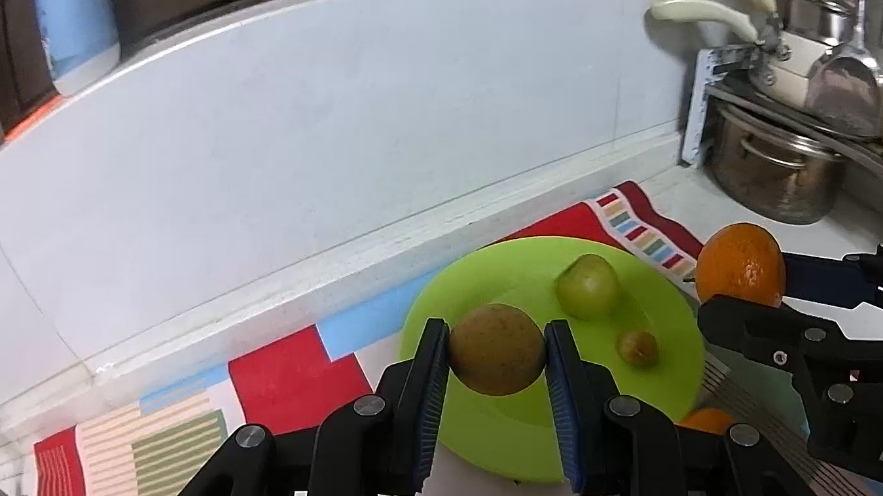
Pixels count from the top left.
In camera-relative terms, what left/right, up/down and forward/back movement carries the green apple @ (589, 285) to the position of the small brown fruit @ (638, 347)? right by 3.0 centimeters, then down by 4.1 centimeters, then back by 2.8 centimeters
If the gripper picked up the small brown fruit @ (638, 347), would it bring it closer to the camera or farther from the camera to place it at the brown round fruit @ (499, 351)? closer
Is the green apple slimmer than 3 centimeters? Reply YES or NO. NO
In the picture, would the brown round fruit @ (499, 351) be moved right or left to get to the small brown fruit @ (638, 347)? right
